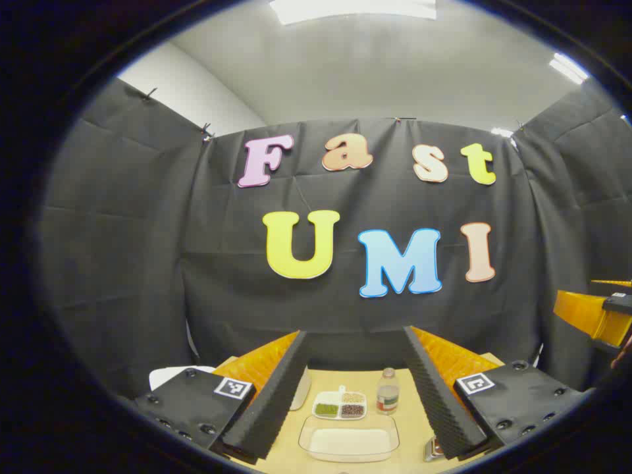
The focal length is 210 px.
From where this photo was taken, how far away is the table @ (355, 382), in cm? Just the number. 63.0
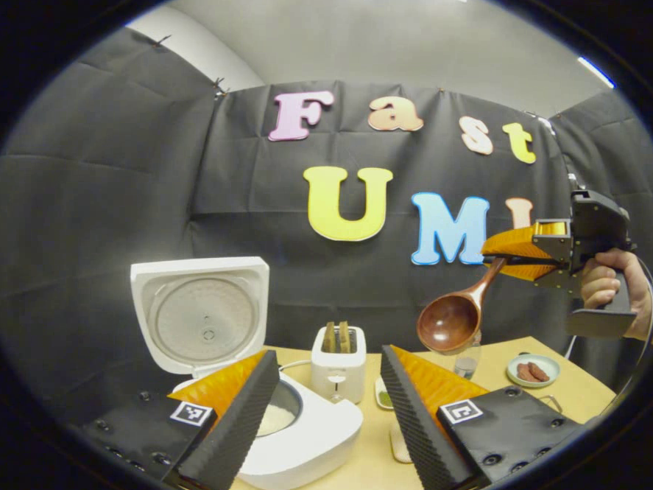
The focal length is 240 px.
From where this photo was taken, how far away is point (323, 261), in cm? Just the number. 90.1
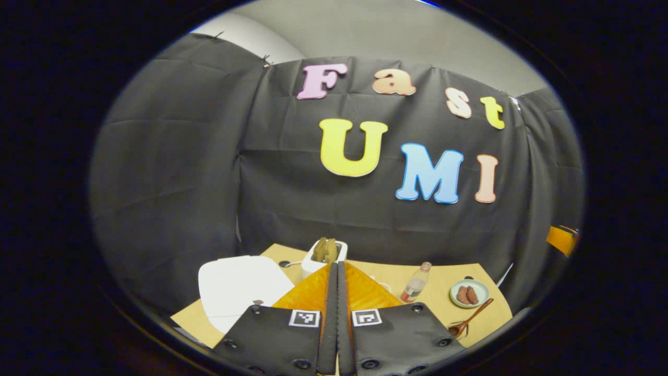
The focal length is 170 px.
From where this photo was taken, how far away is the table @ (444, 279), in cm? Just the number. 56.1
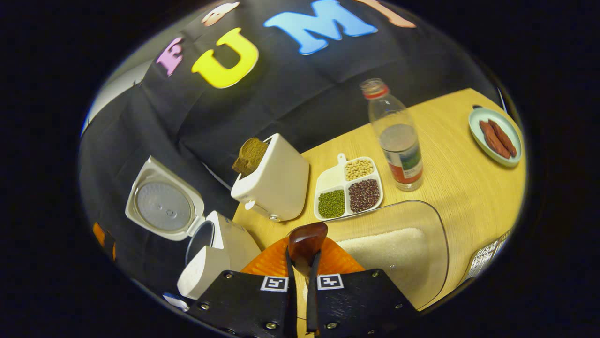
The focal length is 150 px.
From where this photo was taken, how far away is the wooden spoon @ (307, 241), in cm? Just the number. 9.2
